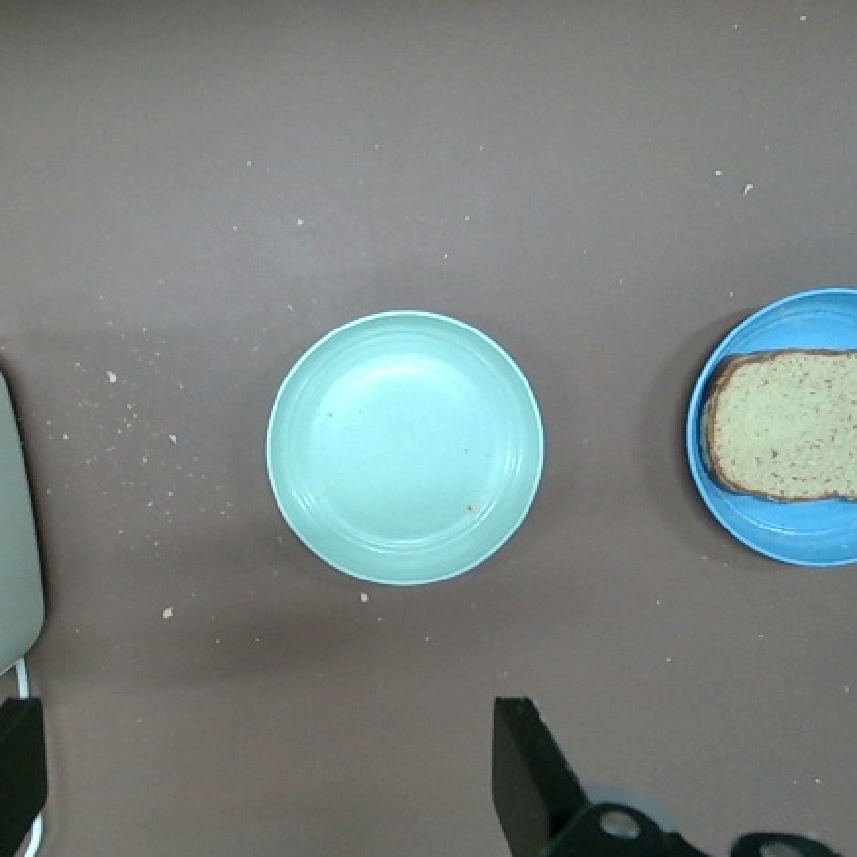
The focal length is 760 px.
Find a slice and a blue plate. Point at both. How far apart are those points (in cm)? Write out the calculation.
Slice: at (805, 426), depth ≈ 53.4 cm
Blue plate: at (830, 530), depth ≈ 55.5 cm
Difference across the image ≈ 8.3 cm
Depth difference = 55.5 - 53.4 = 2.1 cm
Distance = sqrt(difference across the image^2 + depth difference^2) = sqrt(8.3^2 + 2.1^2) = 8.6 cm
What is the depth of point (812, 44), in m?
0.537
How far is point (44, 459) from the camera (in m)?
0.580
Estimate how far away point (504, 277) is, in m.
0.559
